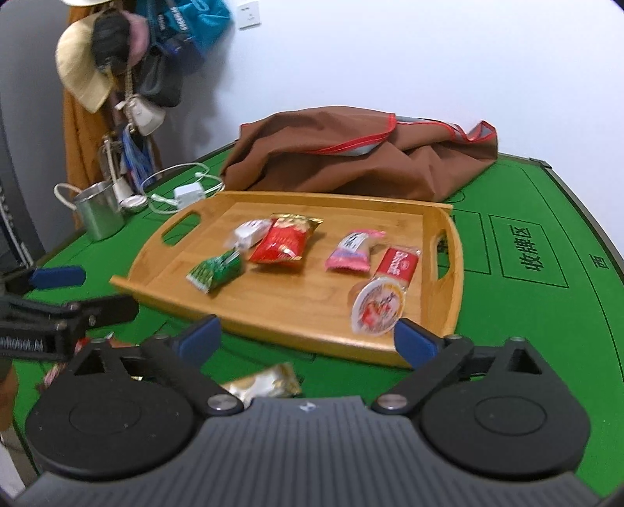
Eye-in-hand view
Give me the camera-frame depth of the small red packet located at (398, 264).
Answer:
28.8 centimetres
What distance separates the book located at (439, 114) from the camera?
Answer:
Can't see any book
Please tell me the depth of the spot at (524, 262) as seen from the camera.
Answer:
29.1 centimetres
